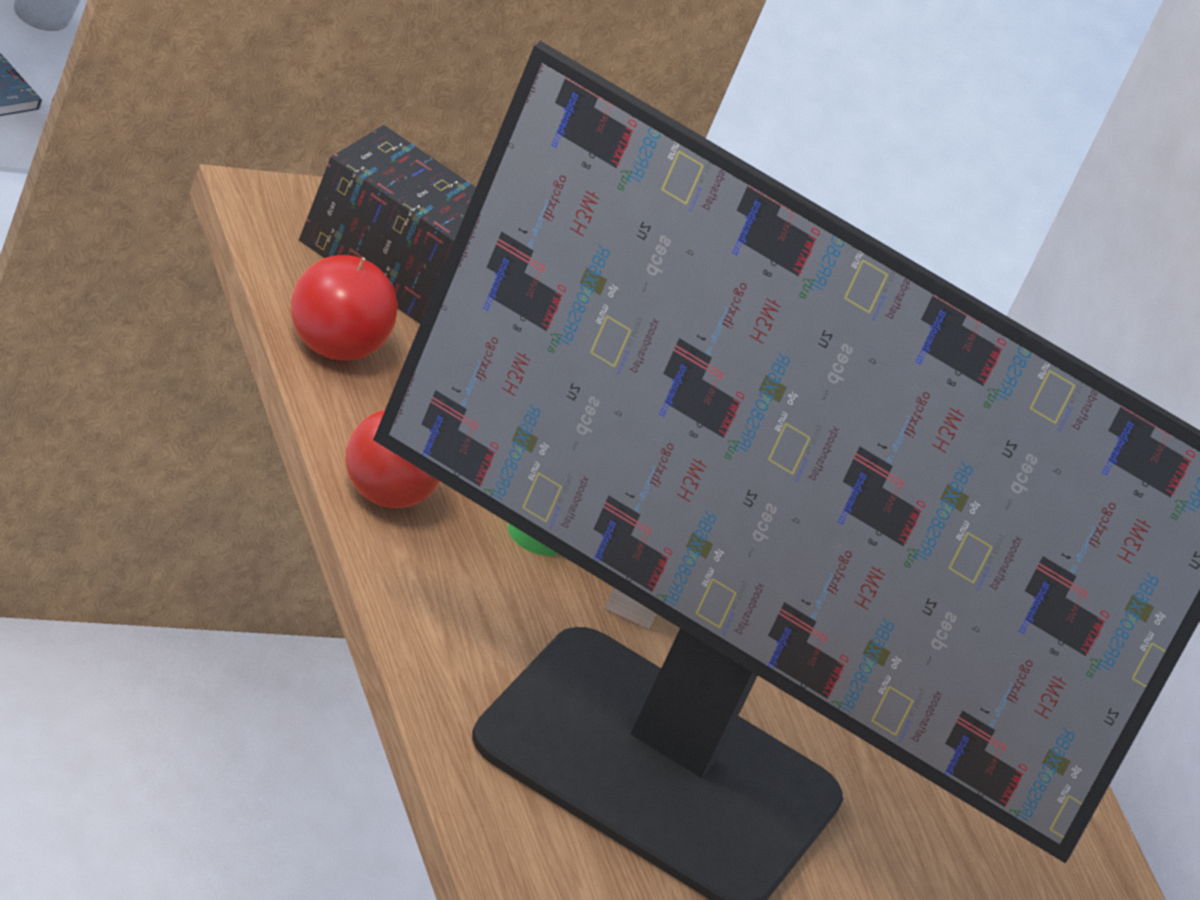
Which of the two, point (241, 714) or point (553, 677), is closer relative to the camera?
point (553, 677)

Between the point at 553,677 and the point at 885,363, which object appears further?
the point at 553,677

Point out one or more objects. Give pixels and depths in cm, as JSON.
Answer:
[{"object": "monitor", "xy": [786, 497], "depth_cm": 314.2}]

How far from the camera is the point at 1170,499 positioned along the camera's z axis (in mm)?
3022

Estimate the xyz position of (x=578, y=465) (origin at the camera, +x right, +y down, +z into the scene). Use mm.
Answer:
(-14, 10, 3201)

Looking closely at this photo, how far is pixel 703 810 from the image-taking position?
3255mm

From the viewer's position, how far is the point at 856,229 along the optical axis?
3041 millimetres

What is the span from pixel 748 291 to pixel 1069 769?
0.361 m

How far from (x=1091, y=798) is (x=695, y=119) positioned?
108.8 centimetres

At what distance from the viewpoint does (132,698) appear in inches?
166.30

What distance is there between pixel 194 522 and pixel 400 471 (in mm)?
898

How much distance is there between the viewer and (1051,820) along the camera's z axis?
10.372 ft

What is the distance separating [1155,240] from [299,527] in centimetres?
85.6

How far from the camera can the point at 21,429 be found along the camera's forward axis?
411.0cm

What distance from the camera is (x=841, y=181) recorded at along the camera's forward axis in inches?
205.61

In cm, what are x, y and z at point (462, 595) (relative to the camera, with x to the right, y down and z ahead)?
(-9.2, 9.7, 335.7)

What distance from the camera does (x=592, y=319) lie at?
10.325 ft

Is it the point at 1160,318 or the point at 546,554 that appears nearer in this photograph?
the point at 546,554
